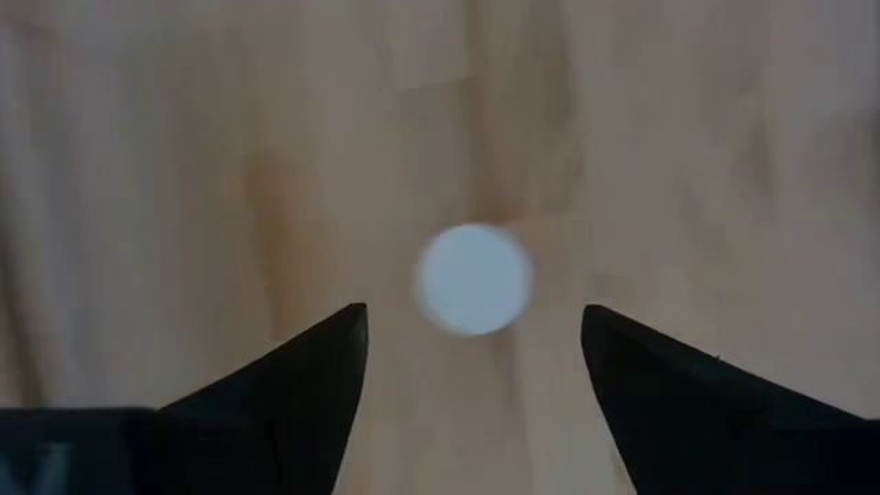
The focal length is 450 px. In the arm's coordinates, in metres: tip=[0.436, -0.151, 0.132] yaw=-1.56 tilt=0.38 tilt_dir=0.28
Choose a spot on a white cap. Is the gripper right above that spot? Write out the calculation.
White cap: pixel (473, 279)
Where the gripper would land: (487, 303)
Error right in the picture ≈ -0.006 m
Error up in the picture ≈ 0.009 m
Picture right, in the arm's axes = (cos(yaw), sin(yaw)) = (cos(-1.56), sin(-1.56)) = (0.011, -1.000)
Picture up, in the arm's axes = (-sin(yaw), cos(yaw)) = (1.000, 0.011)
Move = error right × picture right + error up × picture up = -0.006 × (0.011, -1.000) + 0.009 × (1.000, 0.011) = (0.009, 0.006) m
Target = tip + move = (0.436, -0.151) + (0.009, 0.006) = (0.445, -0.145) m
Distance to move = √(0.009² + 0.006²) = 0.011 m
Lined up (within 0.02 m)? 0.011 < 0.02, so yes
